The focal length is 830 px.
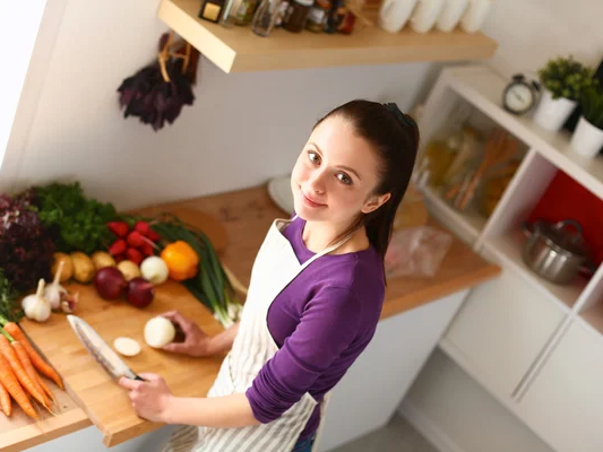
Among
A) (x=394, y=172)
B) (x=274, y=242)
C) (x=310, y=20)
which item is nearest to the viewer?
(x=394, y=172)

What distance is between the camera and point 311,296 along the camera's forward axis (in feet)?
5.12

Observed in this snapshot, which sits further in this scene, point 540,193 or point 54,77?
point 540,193

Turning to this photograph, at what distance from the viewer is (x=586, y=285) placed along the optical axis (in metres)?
2.64

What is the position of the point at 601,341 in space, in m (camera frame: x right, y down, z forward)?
(0.90, 0.35, 2.50)

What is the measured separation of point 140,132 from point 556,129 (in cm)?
131

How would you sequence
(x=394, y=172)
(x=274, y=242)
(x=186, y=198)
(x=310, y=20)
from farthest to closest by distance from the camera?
(x=186, y=198), (x=310, y=20), (x=274, y=242), (x=394, y=172)

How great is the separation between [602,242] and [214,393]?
4.90 feet

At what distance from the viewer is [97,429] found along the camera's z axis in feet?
5.92

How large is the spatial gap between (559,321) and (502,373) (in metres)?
0.30

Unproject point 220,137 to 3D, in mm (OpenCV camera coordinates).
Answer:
(-241, -263, 2449)

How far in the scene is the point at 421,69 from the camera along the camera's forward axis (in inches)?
115

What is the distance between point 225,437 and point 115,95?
888 millimetres

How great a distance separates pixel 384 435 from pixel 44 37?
2047mm

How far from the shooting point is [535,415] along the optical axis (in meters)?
2.73

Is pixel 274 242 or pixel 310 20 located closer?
pixel 274 242

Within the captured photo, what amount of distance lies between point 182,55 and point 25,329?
760 mm

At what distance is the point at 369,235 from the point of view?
5.27 feet

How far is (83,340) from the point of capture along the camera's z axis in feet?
6.03

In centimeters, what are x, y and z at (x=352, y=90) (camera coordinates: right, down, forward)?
(17, -45, 274)

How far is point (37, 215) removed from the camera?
1.94 metres

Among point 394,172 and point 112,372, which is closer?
point 394,172

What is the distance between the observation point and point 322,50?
204 centimetres
